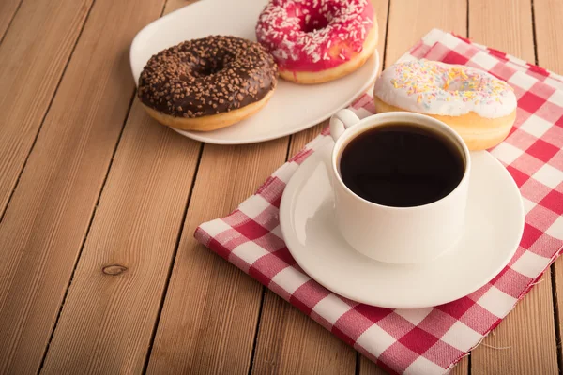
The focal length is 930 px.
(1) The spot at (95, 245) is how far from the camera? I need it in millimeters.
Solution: 624 millimeters
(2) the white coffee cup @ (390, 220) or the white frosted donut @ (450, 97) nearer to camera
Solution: the white coffee cup
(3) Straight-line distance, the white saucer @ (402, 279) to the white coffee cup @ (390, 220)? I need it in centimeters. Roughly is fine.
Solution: 4 centimeters
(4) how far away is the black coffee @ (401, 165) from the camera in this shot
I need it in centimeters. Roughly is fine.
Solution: 54 centimeters
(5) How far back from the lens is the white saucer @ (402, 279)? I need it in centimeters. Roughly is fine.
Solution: 54 centimeters
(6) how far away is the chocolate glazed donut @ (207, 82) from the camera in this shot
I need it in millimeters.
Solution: 674 millimeters
